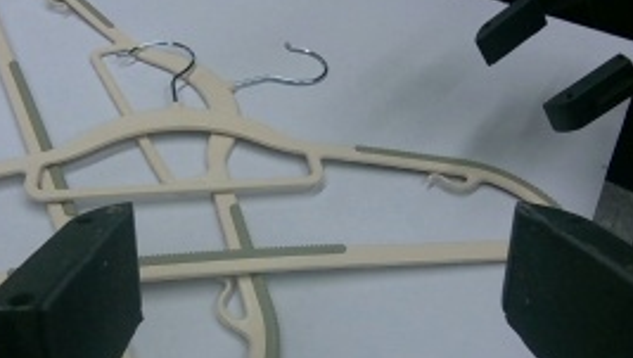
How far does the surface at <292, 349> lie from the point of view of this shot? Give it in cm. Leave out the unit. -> 21.5
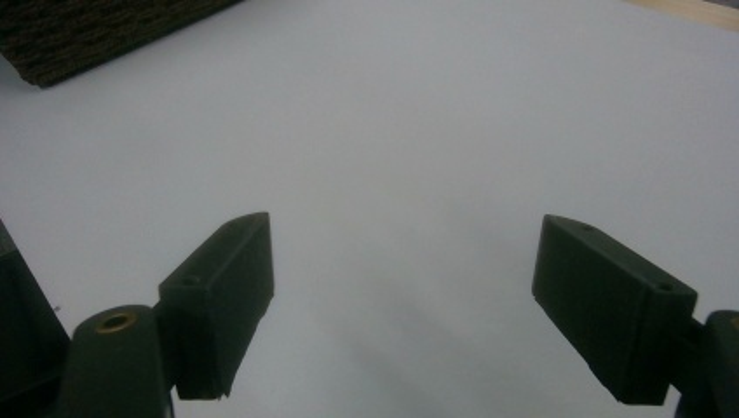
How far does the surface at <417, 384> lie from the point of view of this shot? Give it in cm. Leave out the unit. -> 16.9
